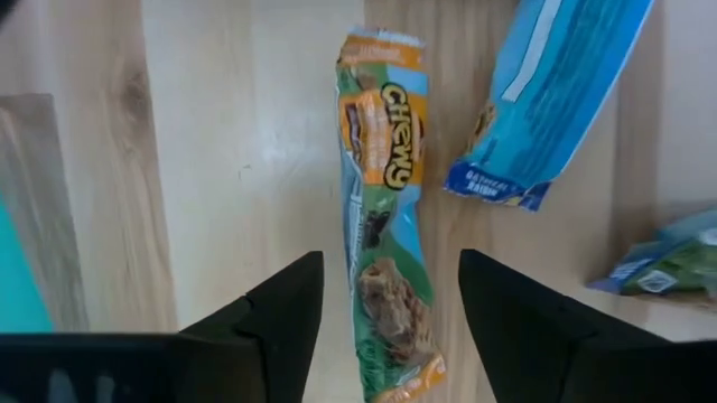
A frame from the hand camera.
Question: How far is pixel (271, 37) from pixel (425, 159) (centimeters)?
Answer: Approximately 7.6 centimeters.

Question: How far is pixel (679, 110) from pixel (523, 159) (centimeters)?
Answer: Approximately 6.6 centimeters.

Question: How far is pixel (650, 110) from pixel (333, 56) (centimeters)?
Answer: Approximately 11.9 centimeters.

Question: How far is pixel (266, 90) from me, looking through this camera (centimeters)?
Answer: 14.3 centimeters, roughly.

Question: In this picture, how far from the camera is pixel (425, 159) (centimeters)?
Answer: 14.1 centimeters.

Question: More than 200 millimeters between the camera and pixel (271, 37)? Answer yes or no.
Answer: no

